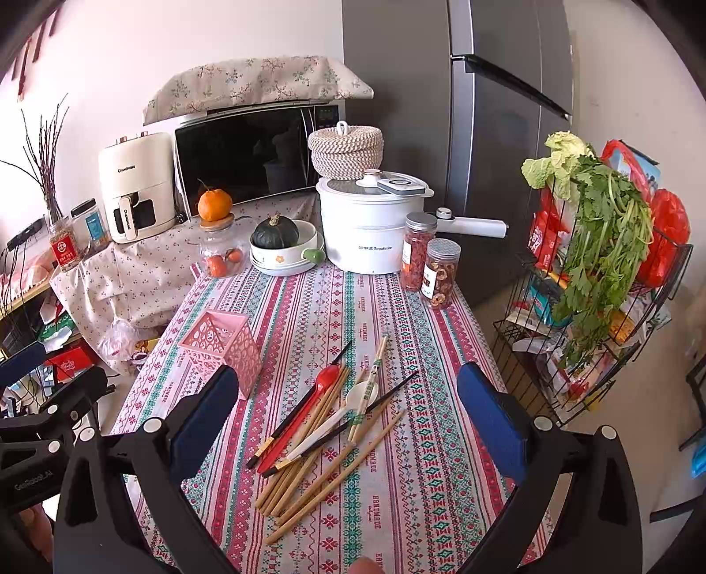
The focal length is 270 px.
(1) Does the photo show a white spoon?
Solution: Yes.
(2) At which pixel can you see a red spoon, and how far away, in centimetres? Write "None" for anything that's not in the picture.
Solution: <327, 378>, 36.3 cm
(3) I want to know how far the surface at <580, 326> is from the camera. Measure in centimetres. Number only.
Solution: 26.7
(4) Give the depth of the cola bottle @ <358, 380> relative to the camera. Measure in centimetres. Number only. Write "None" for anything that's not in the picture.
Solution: None
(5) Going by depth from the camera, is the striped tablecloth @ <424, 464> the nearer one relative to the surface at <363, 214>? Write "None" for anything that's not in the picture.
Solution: Yes.
